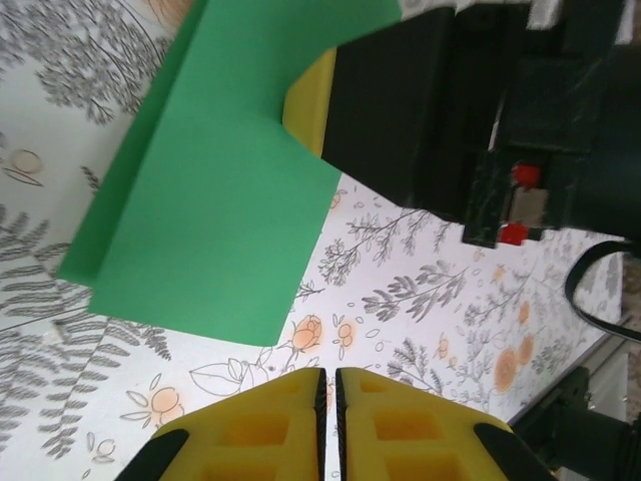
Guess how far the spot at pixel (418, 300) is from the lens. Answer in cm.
The depth is 25.7 centimeters.

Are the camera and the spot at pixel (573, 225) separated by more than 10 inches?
no

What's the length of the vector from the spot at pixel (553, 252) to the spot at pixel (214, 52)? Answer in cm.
Just about 38.0 centimeters.

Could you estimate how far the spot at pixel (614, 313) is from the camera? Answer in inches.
21.7 inches.

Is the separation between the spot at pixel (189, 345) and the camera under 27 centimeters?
yes

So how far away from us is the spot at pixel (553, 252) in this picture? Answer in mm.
It's 394 millimeters away.

